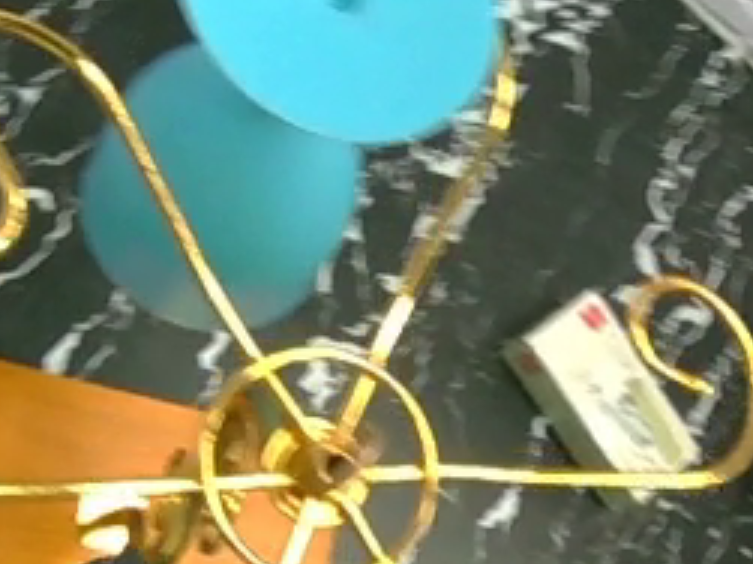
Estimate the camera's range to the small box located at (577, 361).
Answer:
64.2 cm
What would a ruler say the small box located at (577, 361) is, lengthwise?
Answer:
9.9 cm
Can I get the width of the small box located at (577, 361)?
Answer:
6.3 cm
